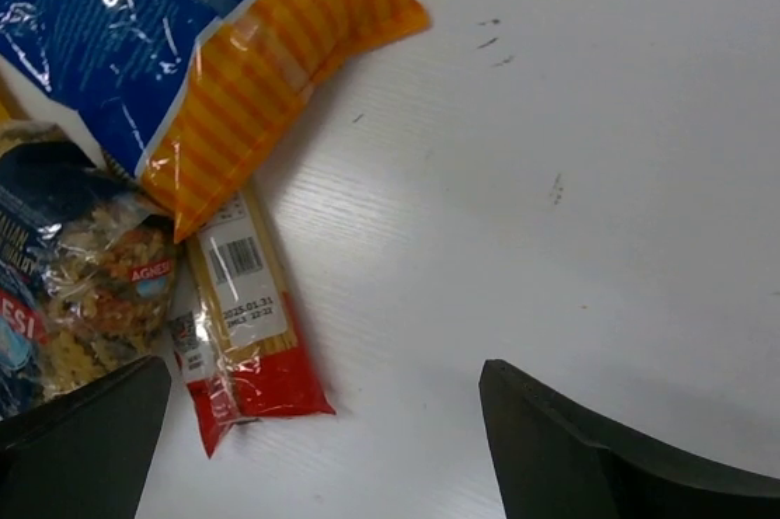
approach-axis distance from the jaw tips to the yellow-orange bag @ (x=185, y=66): 18.9 cm
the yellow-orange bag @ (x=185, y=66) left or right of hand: left
